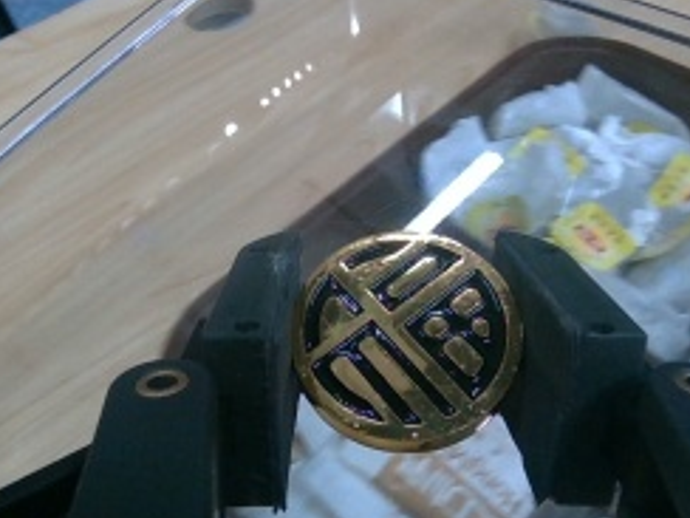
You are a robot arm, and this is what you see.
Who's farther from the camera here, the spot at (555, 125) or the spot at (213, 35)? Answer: The spot at (213, 35).
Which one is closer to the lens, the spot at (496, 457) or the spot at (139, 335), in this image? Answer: The spot at (496, 457).
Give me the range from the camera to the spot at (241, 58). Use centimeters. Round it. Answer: 38 centimeters.
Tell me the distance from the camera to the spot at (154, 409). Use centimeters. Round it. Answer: 7 centimeters.
